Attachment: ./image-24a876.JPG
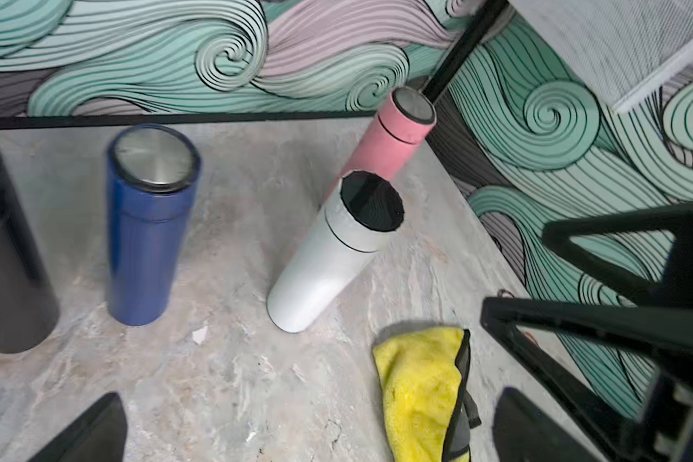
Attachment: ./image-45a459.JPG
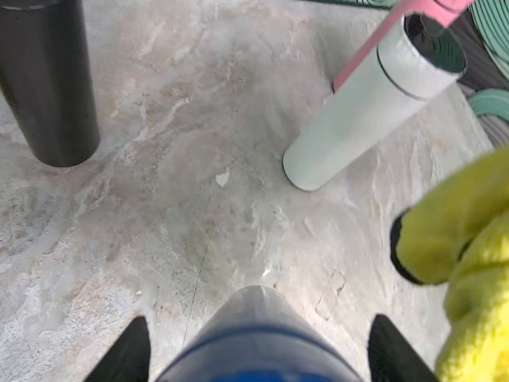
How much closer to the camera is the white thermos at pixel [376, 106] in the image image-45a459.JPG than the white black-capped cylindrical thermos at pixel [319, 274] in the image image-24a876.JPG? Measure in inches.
3.1
